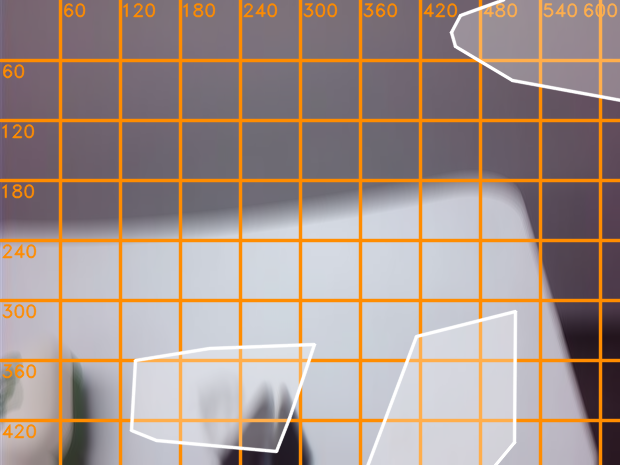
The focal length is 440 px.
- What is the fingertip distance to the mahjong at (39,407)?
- 28.1 centimeters
